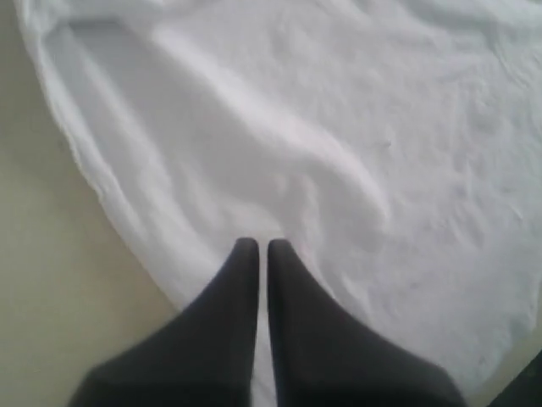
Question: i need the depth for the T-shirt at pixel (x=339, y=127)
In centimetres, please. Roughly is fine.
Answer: It's about 30 cm away.

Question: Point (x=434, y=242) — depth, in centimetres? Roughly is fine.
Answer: 32 cm or so.

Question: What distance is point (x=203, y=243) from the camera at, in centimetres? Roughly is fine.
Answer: Looks like 26 cm.

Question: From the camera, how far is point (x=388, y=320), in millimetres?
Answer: It's about 304 mm away.

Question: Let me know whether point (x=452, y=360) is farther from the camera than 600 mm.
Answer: No.

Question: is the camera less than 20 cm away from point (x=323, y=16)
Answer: No.

